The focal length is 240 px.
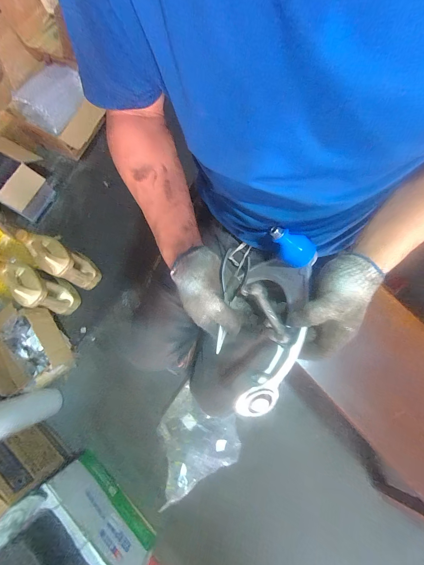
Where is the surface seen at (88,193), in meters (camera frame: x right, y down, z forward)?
(-0.646, -0.463, 1.301)

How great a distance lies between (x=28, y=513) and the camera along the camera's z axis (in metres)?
0.714

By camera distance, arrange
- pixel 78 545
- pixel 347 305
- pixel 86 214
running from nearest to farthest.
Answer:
1. pixel 347 305
2. pixel 78 545
3. pixel 86 214

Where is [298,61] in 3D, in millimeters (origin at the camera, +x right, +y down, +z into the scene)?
(89, -224, 253)

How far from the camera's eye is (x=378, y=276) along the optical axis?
0.306m

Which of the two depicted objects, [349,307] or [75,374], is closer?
[349,307]

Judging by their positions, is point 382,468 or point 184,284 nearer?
point 184,284

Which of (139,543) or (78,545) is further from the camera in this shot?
(139,543)

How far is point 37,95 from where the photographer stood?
110.2 centimetres

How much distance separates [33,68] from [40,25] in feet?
0.532

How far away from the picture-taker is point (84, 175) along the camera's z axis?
1.316 metres

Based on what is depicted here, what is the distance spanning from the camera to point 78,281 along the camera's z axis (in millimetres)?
1071

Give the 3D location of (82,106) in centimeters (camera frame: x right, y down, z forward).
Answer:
(-61.5, -84.1, 119.8)

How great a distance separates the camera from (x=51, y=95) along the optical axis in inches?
44.15

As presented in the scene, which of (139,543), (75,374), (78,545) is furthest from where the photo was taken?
(75,374)

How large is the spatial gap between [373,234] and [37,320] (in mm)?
1189

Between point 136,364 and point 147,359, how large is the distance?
0.162ft

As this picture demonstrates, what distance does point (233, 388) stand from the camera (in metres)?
0.467

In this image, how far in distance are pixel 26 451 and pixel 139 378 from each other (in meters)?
0.445

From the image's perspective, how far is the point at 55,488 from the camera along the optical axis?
774 millimetres

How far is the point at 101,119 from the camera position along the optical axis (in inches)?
49.56

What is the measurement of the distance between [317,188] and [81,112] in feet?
4.489

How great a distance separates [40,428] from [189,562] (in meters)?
0.752
